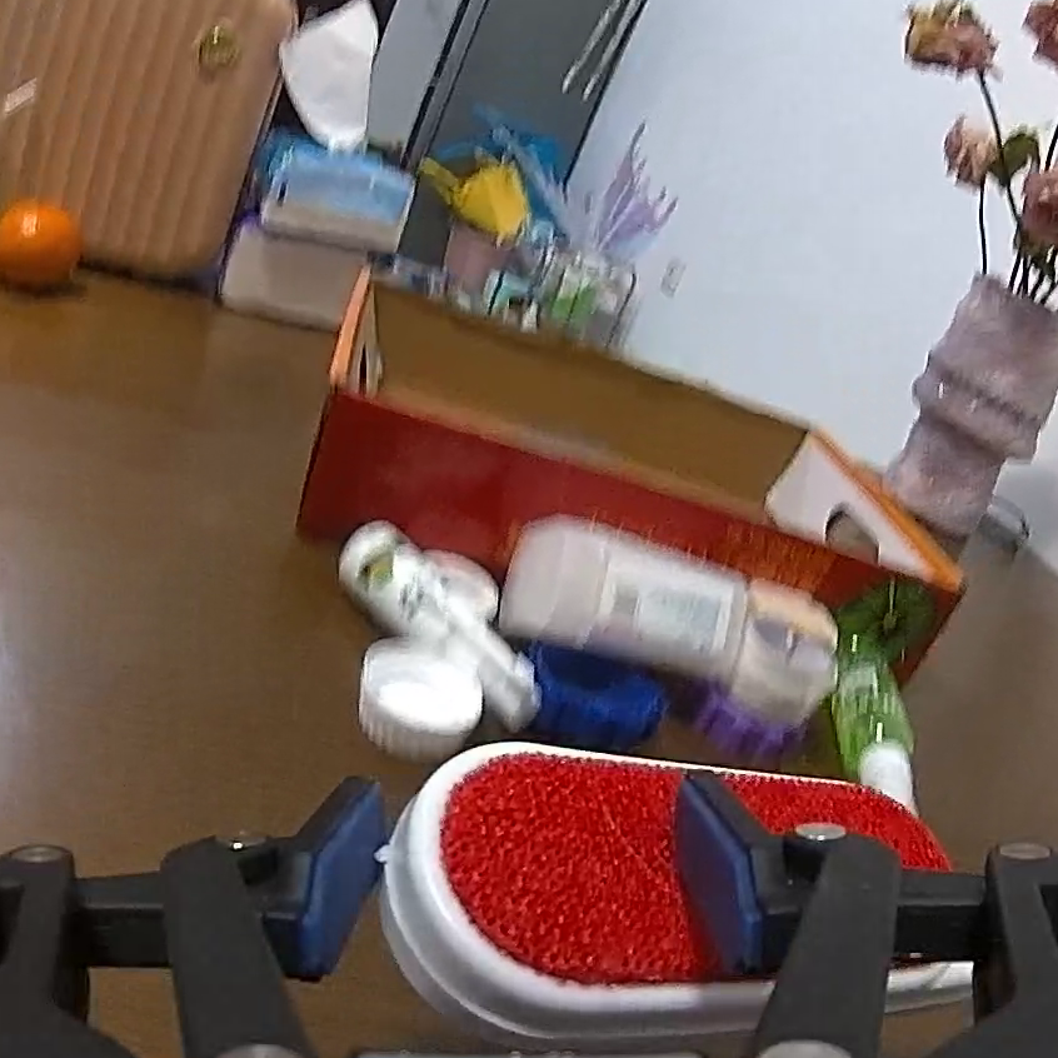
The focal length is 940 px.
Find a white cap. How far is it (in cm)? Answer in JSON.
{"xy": [414, 697], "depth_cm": 29.7}
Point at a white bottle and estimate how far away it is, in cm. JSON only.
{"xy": [642, 595], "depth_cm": 34.5}
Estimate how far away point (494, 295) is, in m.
2.535
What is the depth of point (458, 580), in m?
0.387
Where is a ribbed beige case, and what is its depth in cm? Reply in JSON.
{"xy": [65, 98], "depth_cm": 51.6}
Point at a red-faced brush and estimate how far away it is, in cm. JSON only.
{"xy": [642, 897], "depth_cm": 13.9}
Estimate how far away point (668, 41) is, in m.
2.468
